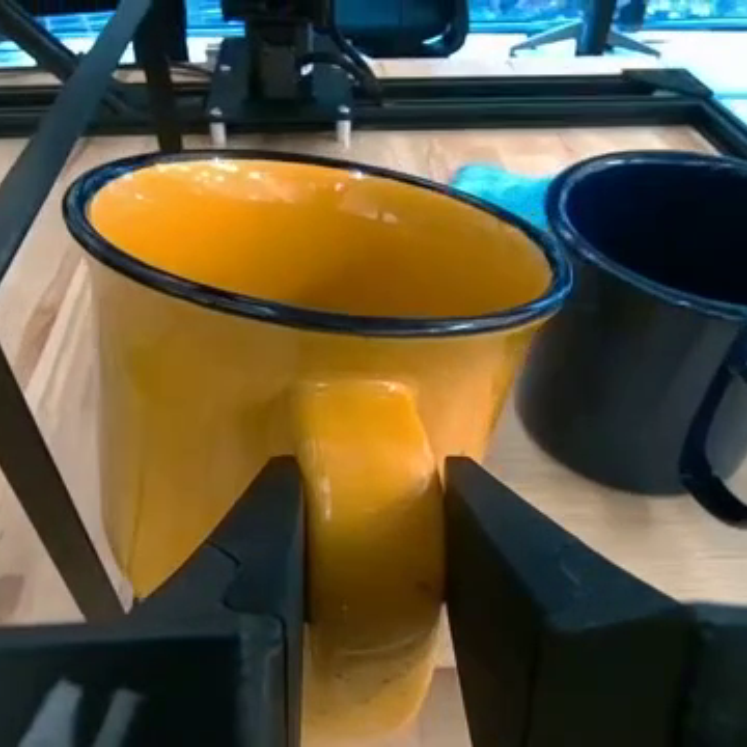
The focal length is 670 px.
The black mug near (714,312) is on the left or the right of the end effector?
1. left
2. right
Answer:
2
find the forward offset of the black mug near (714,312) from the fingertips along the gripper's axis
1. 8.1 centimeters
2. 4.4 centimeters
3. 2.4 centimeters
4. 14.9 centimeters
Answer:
1
